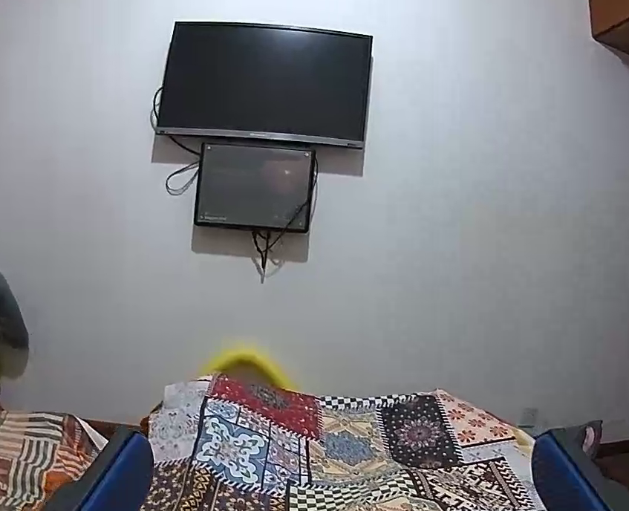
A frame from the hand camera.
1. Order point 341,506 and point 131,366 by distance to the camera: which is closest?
point 341,506
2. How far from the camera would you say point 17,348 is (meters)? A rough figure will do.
approx. 1.5 meters
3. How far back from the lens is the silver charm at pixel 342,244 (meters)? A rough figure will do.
I can't spot any silver charm.
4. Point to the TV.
264,85
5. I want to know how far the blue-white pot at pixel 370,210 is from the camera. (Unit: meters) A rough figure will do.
No blue-white pot in view, so I can't say.
